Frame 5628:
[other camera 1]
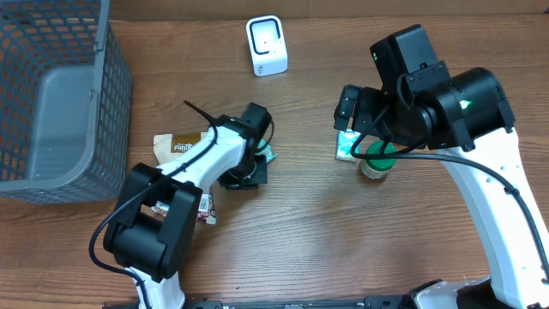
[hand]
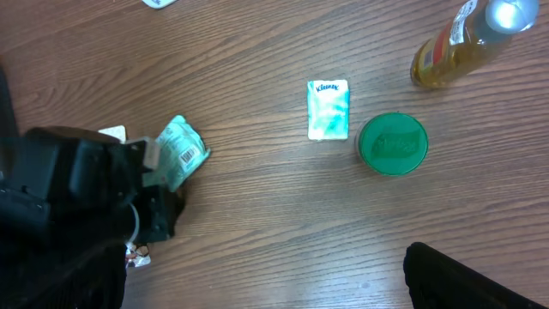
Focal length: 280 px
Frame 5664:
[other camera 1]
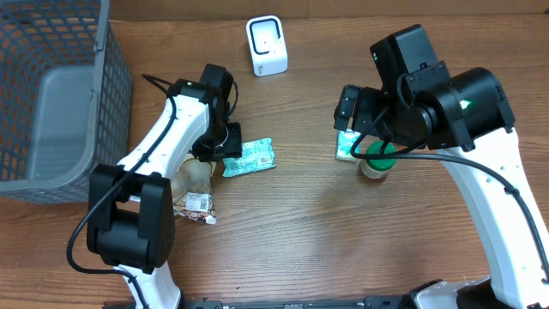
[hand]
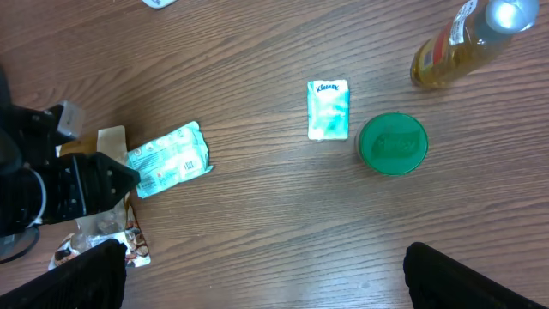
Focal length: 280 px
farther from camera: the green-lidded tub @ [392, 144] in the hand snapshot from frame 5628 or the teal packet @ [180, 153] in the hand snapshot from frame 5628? The teal packet
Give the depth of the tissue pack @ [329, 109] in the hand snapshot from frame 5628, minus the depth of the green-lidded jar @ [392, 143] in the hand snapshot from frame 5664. 6.6 centimetres
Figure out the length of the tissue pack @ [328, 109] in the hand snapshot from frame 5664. 7.4 centimetres
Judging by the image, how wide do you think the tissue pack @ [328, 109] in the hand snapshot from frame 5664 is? 5.1 centimetres
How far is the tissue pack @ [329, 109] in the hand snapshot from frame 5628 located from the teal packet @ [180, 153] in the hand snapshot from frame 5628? 22.1 centimetres
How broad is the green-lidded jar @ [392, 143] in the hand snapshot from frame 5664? 6.9 centimetres
